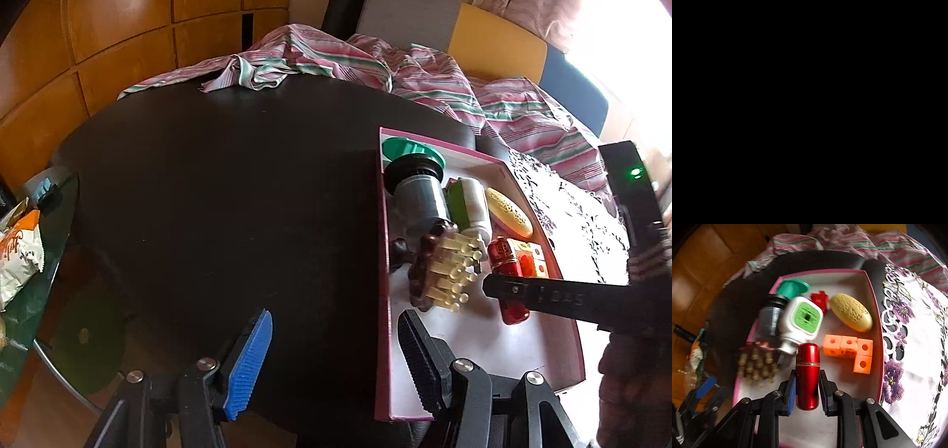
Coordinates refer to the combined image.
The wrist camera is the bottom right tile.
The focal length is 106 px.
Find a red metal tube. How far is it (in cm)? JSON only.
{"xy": [807, 375], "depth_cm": 10.1}
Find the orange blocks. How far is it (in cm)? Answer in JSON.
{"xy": [847, 351], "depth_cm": 11.6}
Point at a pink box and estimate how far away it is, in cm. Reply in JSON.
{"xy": [878, 320], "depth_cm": 11.0}
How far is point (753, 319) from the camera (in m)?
0.232
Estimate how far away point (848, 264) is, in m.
0.220
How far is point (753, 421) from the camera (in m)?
0.057
